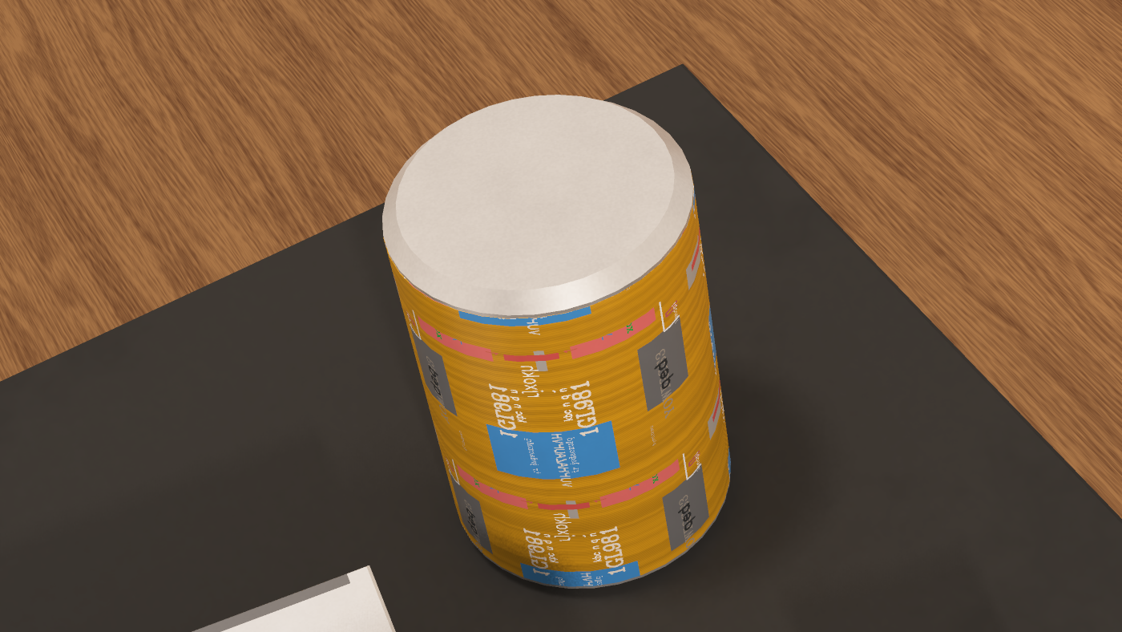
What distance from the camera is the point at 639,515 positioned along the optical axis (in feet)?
1.921

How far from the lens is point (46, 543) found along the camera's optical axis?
2.111ft

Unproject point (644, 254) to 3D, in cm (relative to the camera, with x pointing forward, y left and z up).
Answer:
(53.4, -1.9, 1.4)

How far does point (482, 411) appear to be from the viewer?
1.837ft

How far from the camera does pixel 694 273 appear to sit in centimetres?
55.5

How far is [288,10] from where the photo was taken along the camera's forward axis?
7.596 feet

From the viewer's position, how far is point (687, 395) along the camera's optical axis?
57.2cm

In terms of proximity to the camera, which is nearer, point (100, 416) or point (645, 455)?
point (645, 455)

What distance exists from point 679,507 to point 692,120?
172 millimetres

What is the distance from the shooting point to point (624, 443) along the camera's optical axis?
22.26 inches

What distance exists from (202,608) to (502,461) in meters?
0.103

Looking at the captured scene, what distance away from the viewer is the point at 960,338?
1.898 metres

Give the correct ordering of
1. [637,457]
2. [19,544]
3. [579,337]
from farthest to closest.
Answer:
[19,544], [637,457], [579,337]

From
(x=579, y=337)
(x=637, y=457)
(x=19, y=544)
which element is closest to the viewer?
(x=579, y=337)

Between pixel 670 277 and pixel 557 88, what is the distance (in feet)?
5.407

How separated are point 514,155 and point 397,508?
4.77 inches

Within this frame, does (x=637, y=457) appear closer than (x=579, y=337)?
No

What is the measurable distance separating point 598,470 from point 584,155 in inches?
3.00

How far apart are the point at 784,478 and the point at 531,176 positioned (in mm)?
122

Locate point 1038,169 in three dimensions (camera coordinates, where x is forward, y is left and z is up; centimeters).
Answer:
(201.8, -40.9, 12.5)

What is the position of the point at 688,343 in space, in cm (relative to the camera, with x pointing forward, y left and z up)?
(56.2, -3.1, -0.7)

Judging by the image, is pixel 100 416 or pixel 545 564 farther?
pixel 100 416

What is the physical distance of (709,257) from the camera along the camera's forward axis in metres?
0.684
